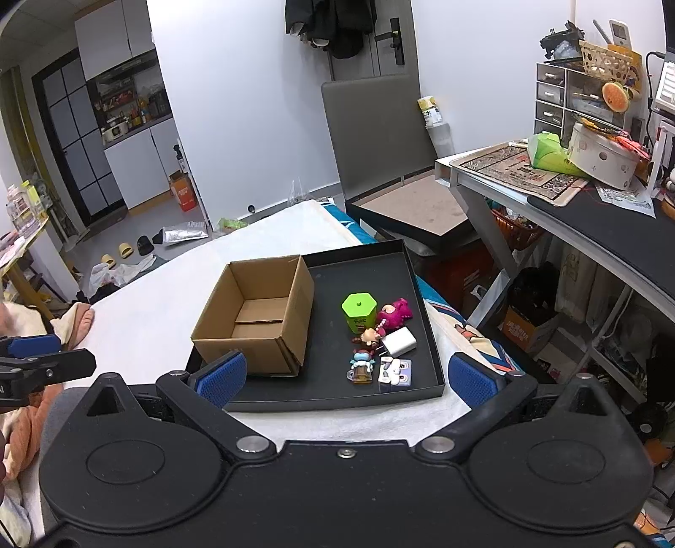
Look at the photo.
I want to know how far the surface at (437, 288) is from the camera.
33.2 in
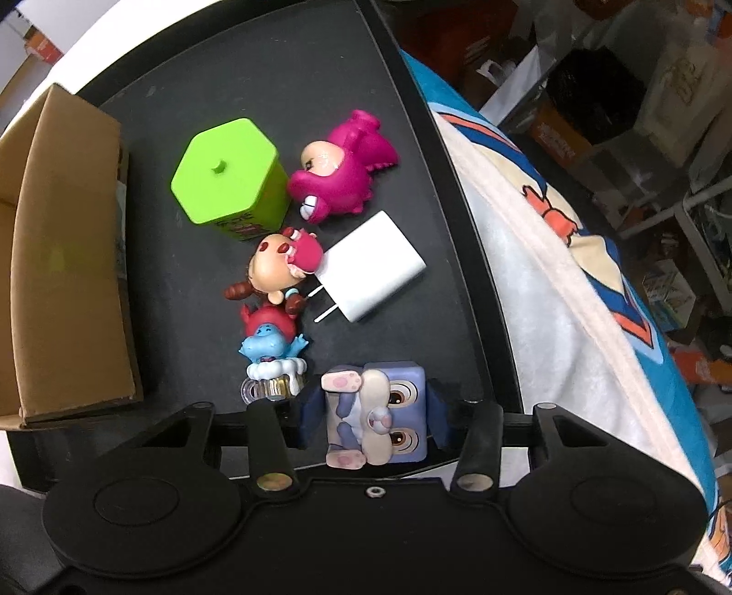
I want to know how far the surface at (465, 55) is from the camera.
17.0 in
